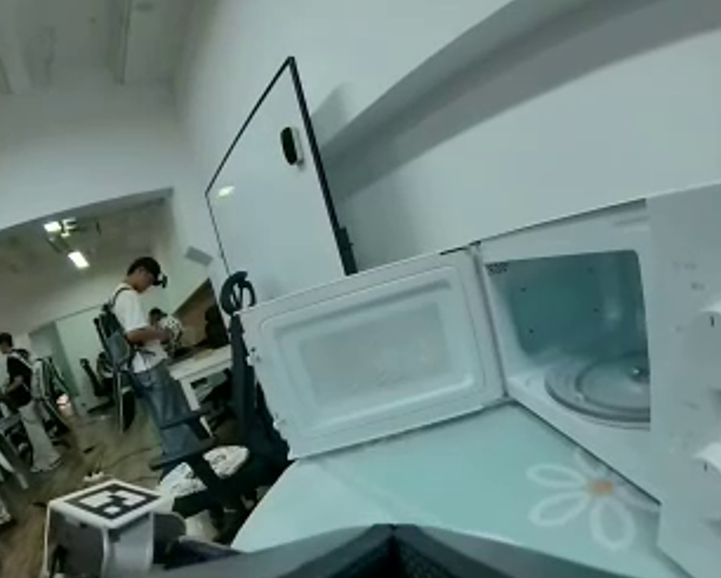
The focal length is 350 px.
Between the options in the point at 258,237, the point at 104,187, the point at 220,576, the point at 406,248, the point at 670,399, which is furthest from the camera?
the point at 104,187

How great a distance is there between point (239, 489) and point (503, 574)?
4.511ft

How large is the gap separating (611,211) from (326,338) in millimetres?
396

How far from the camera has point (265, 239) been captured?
1.504 m

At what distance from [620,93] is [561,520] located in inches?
32.21

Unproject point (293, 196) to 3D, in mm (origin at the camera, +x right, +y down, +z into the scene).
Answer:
(-231, -318, 1227)

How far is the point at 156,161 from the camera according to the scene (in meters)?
2.768

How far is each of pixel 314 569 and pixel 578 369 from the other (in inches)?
19.03

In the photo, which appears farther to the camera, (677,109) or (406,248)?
(406,248)

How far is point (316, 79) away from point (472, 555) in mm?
1423

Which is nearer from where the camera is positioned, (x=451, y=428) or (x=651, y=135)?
(x=451, y=428)

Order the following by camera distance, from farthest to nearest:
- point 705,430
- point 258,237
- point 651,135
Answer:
point 258,237, point 651,135, point 705,430

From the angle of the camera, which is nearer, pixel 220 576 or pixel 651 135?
pixel 220 576

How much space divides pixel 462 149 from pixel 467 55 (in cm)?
25.7

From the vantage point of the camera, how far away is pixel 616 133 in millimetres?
642

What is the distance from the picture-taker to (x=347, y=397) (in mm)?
522

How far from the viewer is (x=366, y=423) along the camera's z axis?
514mm

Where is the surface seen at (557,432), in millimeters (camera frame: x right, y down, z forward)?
(249, 177, 384)

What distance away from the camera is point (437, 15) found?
77.5 centimetres

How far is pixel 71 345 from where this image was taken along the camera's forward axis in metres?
4.097

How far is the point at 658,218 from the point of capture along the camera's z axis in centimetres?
14.9

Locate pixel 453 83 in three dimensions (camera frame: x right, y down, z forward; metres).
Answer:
(0.253, -0.594, 0.950)

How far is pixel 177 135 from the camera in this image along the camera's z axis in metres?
2.888
